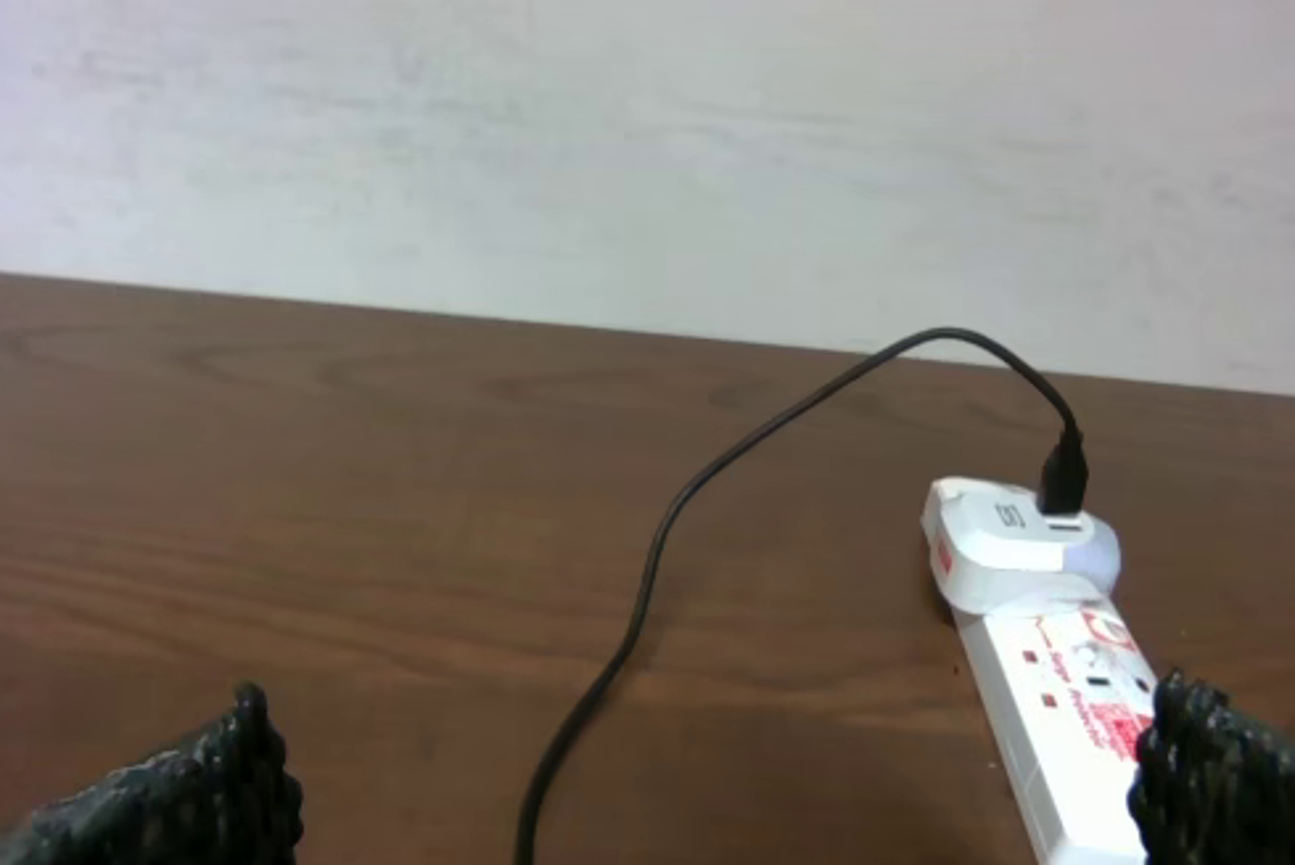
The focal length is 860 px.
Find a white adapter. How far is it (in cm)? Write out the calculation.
Pixel: (1021, 564)
Edges: (984, 704), (1142, 661)
Apparent size = sqrt((1142 - 984)^2 + (704 - 661)^2) = 164 px
Actual size: about 6.2 cm
Distance = focal length * actual size / apparent size = 860 * 6.2 / 164 = 32.5 cm
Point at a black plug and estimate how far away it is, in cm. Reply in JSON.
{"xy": [1063, 485], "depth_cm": 34.3}
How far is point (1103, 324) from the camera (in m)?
0.603
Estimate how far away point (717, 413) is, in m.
0.518
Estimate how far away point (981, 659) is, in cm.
34.0
